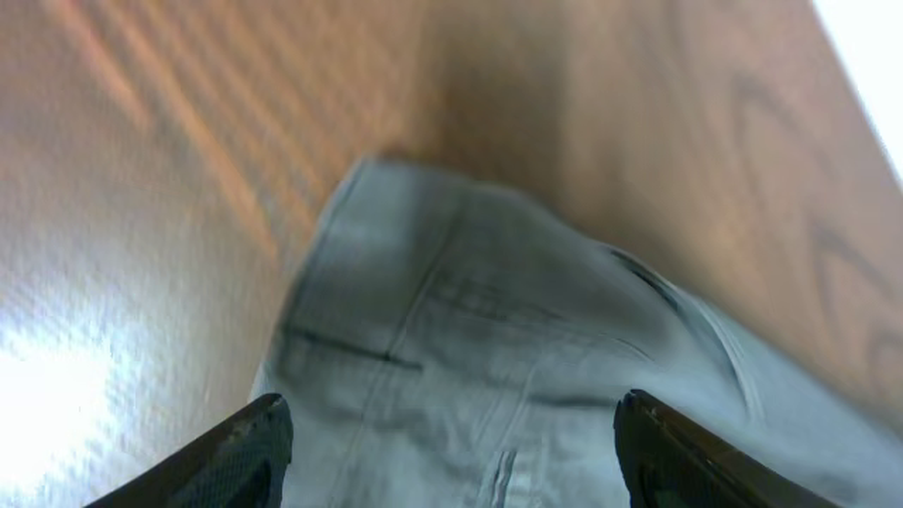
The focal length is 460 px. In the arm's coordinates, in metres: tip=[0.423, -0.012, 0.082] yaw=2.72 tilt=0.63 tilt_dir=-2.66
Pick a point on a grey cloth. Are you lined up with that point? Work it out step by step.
Grey cloth: pixel (480, 325)
Going straight down, the gripper lands at: (354, 345)
Error right in the image ≈ 0.053 m
Error up in the image ≈ 0.005 m
Image right, in the arm's axes = (cos(yaw), sin(yaw)) = (cos(2.72), sin(2.72)) = (-0.912, 0.409)
Image up, in the arm's axes = (-sin(yaw), cos(yaw)) = (-0.409, -0.912)
Move = error right · image right + error up · image up = 0.053 · (-0.912, 0.409) + 0.005 · (-0.409, -0.912) = (-0.050, 0.017) m
Goal = tip + move = (0.423, -0.012) + (-0.050, 0.017) = (0.373, 0.005) m
Length of the move = √((-0.050)² + 0.017²) = 0.053 m
Lined up (within 0.02 m)? 0.053 ≥ 0.02, so no
